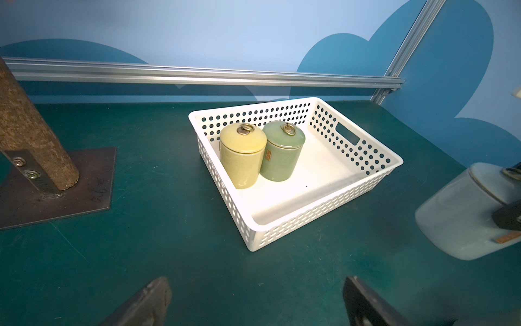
Question: Required end-effector translation to the green canister near (285, 135)?
A: right 5 cm, up 1 cm, forward 24 cm B: left 5 cm, up 1 cm, forward 24 cm
Answer: A: right 5 cm, up 1 cm, forward 24 cm

Question: How much should the claw move across and up or down to aim at the yellow canister near (243, 139)?
A: right 2 cm, up 1 cm B: left 2 cm, up 1 cm
Answer: B: left 2 cm, up 1 cm

Question: fingertips—the white perforated basket near (270, 208) distance?
A: 22 cm B: 11 cm
Answer: A: 22 cm

Question: How deep is the yellow canister near (243, 139) relative to the fingertips, in the gripper's pointing direction?
A: 6 cm B: 21 cm C: 41 cm D: 11 cm
Answer: B: 21 cm

